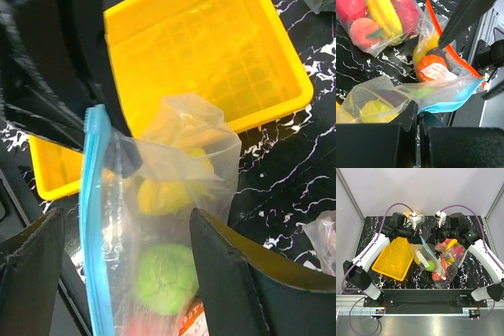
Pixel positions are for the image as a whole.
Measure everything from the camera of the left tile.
**Question:** What is the depth value of the blue zip strip at pixel (96, 287)? Tell me briefly.
**Answer:** Around 18.0 cm.

**Question:** What's the length of the vector from the point at (259, 170) to the blue zip strip at pixel (96, 287)? Tell me briefly.
**Answer:** Somewhere around 31.1 cm.

**Question:** At what distance from the camera does the point at (259, 170) appear? Tell me briefly.
**Answer:** Around 44.1 cm.

**Question:** Judging by depth only, is the point at (261, 185) nearer to the viewer than the point at (11, 33)?
**Answer:** no

